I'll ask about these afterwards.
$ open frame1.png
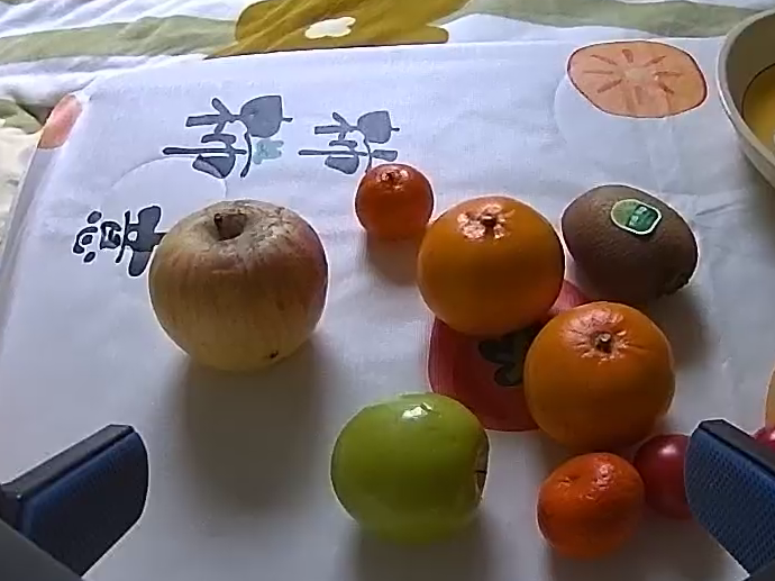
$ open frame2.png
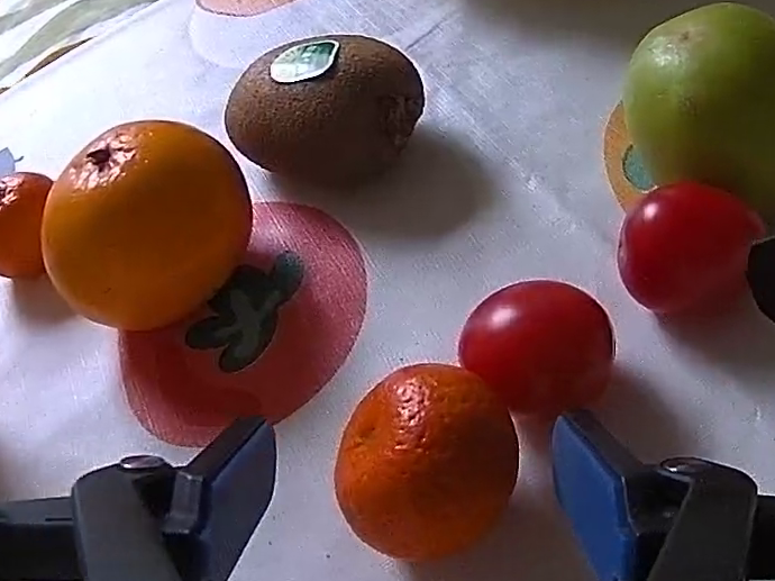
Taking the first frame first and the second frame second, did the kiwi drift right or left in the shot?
Left.
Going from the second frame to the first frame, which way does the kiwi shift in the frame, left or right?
Right.
